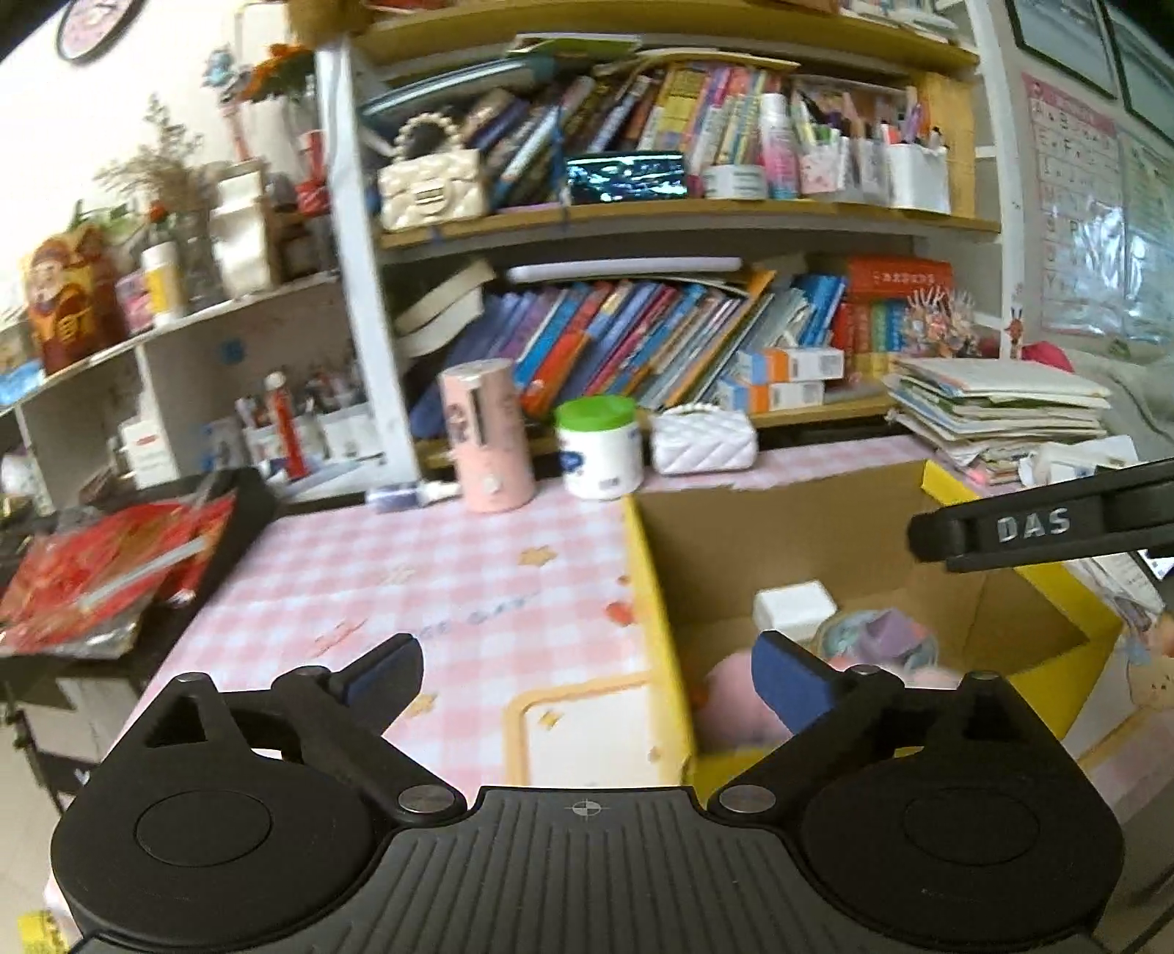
If you index the photo as a matrix with rows counted from the top, does the pink cylinder near x=483, y=412 sit in a later row than the white block near x=797, y=610?
no

Pulling the cardboard box near x=768, y=365 toward the side edge of the photo it's farthest from: right or left?
left

Sweeping your eyes across this photo in one direction, from which side, left or right, should you start so that the white block near x=797, y=610 is seen before the pink cylinder near x=483, y=412?
right

If a tape measure were stretched from the white block near x=797, y=610 to the pink cylinder near x=483, y=412, which way would it unroll in the image, right or left?
left

